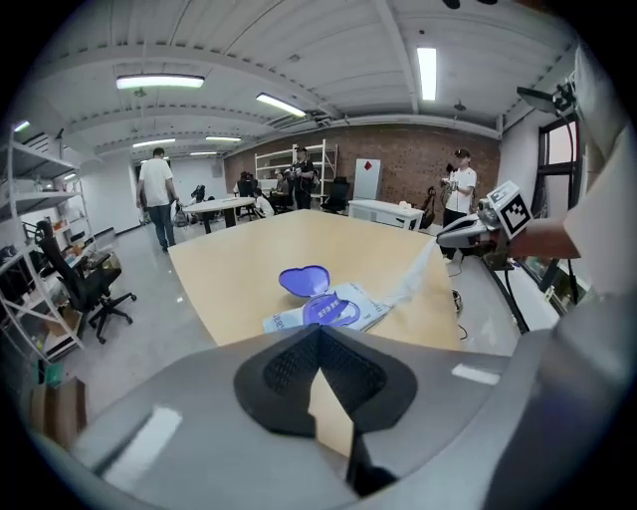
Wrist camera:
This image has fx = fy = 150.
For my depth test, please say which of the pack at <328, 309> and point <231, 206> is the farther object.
Farther: point <231, 206>
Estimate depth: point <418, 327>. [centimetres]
Point <418, 327> sits about 25.5 cm away.
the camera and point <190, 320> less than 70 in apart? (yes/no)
Yes.
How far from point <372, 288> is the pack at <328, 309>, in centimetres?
~18.6 cm
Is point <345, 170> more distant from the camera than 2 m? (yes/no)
Yes.
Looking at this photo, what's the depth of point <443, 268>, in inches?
18.4 in from the camera.
